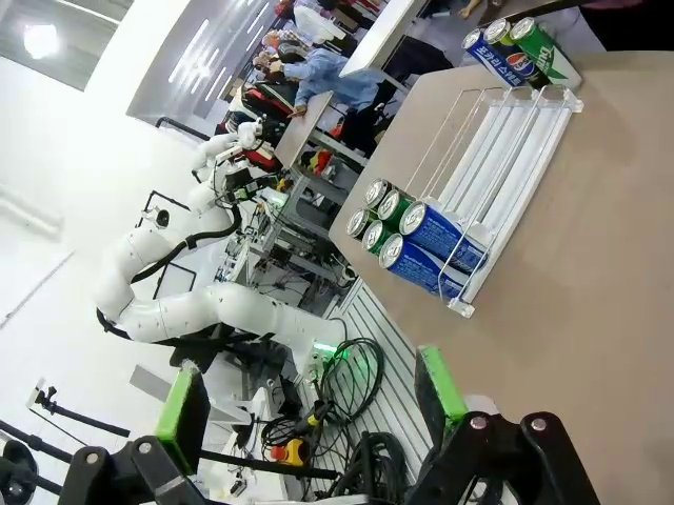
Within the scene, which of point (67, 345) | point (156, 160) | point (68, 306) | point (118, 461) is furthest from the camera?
point (156, 160)

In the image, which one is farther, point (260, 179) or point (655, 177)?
point (260, 179)

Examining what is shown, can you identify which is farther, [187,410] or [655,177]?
[655,177]

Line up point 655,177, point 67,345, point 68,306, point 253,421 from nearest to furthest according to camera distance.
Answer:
point 655,177
point 253,421
point 67,345
point 68,306

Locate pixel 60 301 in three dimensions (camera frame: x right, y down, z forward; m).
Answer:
(-2.925, 0.408, 3.264)

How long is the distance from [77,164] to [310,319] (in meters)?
4.272

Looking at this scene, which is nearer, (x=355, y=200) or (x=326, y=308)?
(x=355, y=200)

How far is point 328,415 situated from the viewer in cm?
95.7

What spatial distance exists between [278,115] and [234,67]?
2586 millimetres

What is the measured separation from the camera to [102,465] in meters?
0.074

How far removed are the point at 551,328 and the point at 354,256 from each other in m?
0.599

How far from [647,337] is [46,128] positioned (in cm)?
525.0

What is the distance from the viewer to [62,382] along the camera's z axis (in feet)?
8.372

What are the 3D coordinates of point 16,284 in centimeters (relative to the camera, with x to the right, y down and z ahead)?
(-333.5, 22.7, 294.3)

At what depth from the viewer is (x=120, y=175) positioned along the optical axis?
399.4 centimetres

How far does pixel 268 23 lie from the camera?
5.683 m

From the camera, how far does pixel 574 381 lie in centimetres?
34.3

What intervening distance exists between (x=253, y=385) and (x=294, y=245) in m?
1.710

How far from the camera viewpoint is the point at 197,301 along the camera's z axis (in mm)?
944

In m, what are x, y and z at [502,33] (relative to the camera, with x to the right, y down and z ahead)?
(0.262, -0.367, 0.495)

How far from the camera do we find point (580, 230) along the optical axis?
0.411 m

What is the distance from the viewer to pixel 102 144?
12.478 feet

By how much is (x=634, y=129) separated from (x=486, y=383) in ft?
1.286
